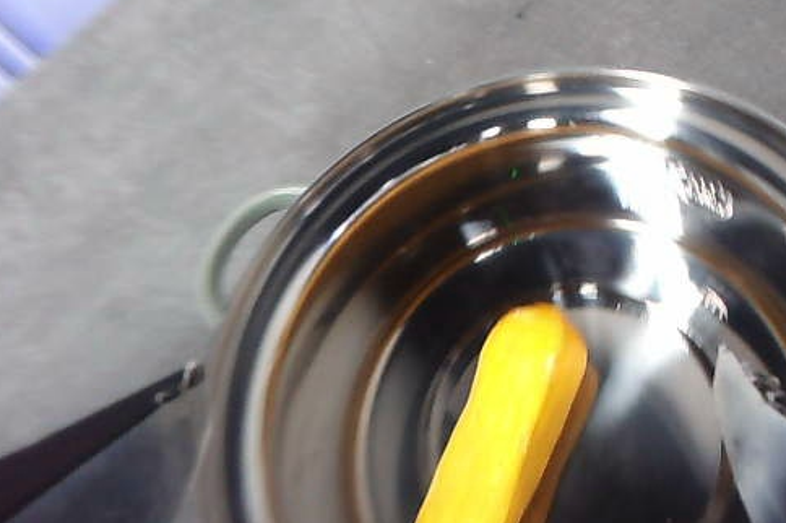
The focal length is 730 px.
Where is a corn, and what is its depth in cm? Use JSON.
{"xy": [499, 450], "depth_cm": 27.6}
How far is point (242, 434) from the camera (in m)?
0.254
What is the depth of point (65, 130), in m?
0.547
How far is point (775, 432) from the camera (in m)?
0.112
